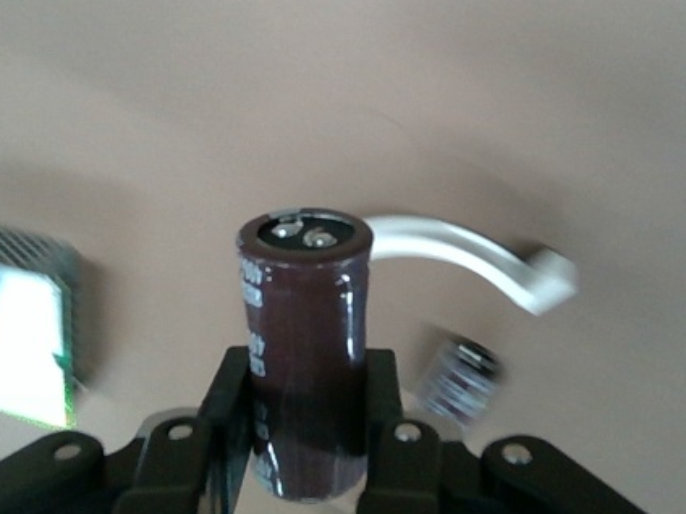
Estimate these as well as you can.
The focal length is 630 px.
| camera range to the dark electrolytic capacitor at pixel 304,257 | 13 centimetres |
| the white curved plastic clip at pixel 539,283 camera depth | 31 centimetres |
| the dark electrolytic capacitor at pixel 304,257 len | 7 centimetres |
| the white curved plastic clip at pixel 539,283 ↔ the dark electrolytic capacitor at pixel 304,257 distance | 21 centimetres |
